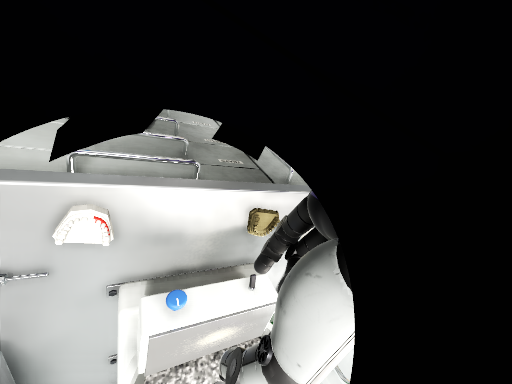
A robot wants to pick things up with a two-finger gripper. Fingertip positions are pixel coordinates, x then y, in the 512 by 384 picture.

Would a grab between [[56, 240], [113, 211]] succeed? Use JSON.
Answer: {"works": true}

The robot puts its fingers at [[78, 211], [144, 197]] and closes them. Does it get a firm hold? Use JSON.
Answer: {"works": false, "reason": "finger_hits_object"}

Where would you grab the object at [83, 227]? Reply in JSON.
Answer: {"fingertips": [[46, 221], [122, 229]]}

